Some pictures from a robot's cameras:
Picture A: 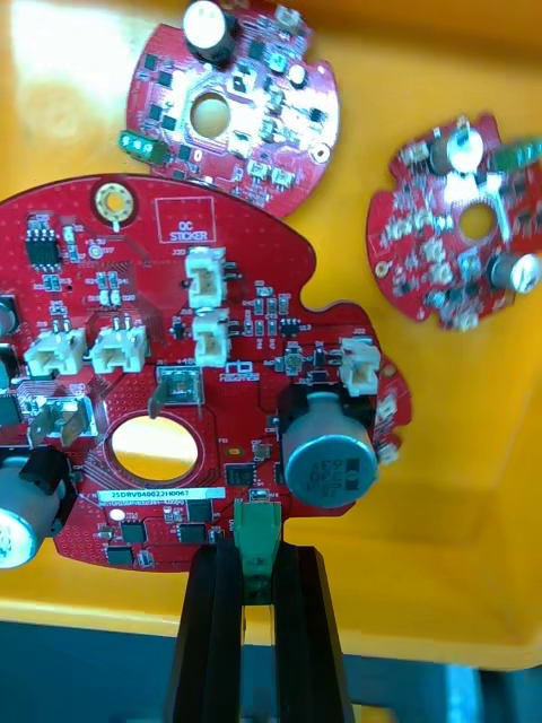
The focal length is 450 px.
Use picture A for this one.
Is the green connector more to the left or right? Right
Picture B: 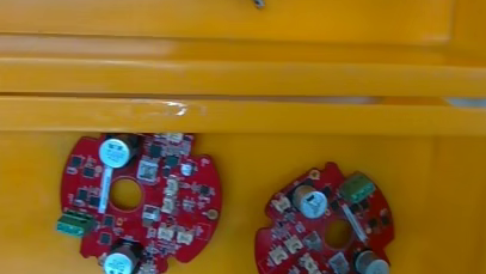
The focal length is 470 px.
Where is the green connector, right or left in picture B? Left
